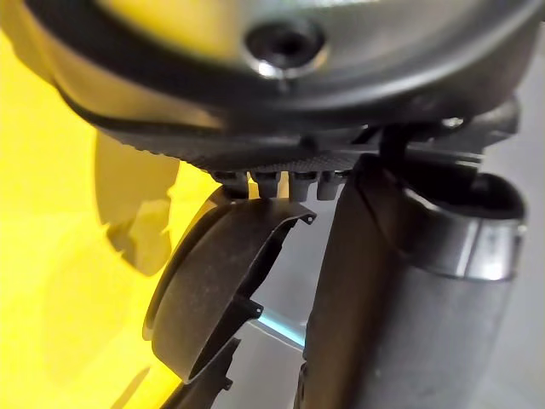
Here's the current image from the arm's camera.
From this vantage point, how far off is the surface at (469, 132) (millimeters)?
approximately 56 mm
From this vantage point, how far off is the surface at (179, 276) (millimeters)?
approximately 141 mm
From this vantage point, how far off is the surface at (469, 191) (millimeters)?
approximately 54 mm
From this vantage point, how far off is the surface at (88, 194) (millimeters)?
approximately 90 mm
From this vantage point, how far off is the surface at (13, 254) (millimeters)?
approximately 75 mm
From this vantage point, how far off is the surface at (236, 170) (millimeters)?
approximately 95 mm
